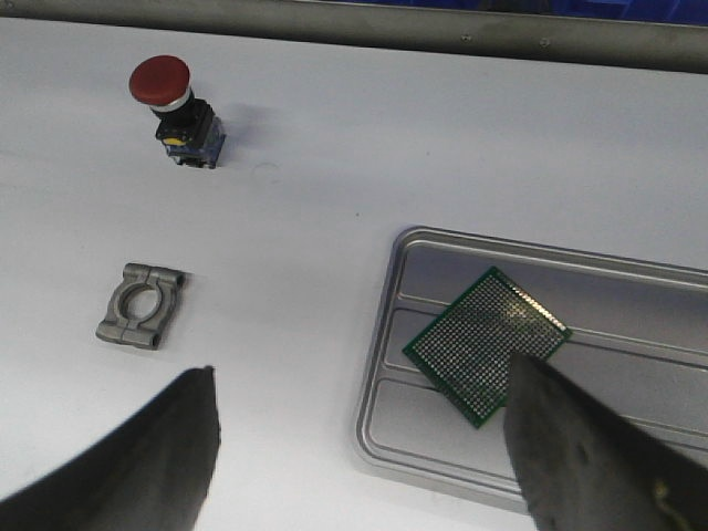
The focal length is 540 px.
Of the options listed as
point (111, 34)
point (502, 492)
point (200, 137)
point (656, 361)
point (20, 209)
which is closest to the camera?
point (502, 492)

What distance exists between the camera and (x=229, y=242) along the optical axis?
37.3cm

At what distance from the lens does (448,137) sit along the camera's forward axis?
392 mm

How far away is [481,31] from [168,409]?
392 mm

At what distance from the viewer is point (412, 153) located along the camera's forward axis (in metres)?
0.389

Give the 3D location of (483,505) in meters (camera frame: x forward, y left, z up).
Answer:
(0.286, -0.069, -0.131)

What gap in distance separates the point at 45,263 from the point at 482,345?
299 millimetres

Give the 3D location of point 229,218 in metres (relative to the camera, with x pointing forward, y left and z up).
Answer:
(0.382, 0.085, 0.024)

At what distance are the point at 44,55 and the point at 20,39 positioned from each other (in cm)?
3.8

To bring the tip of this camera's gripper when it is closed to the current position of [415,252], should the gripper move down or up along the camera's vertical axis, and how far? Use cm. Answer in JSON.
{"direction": "up", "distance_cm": 3.2}

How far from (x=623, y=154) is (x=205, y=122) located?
0.937 ft

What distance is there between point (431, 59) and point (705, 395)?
0.292 metres

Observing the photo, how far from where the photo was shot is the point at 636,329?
1.033 ft

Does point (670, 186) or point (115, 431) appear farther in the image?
point (670, 186)

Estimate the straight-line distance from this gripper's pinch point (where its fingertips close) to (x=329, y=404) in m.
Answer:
0.210

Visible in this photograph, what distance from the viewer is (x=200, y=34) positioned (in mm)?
466

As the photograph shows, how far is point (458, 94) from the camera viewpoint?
408 millimetres

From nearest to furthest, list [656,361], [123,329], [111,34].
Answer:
[656,361] → [123,329] → [111,34]

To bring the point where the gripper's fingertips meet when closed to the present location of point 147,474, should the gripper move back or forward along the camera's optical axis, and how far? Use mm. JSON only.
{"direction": "back", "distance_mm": 35}

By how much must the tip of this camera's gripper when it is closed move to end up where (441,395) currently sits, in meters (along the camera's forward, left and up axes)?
(0.194, -0.049, -0.049)

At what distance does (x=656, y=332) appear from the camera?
313 mm

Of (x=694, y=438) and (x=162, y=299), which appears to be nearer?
(x=694, y=438)

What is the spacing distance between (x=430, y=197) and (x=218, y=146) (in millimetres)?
161

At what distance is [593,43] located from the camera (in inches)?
15.58

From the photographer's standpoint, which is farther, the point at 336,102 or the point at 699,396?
the point at 336,102

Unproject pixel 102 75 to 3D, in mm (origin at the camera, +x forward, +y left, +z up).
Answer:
(456, 206, 147)

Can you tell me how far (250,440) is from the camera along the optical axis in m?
0.314
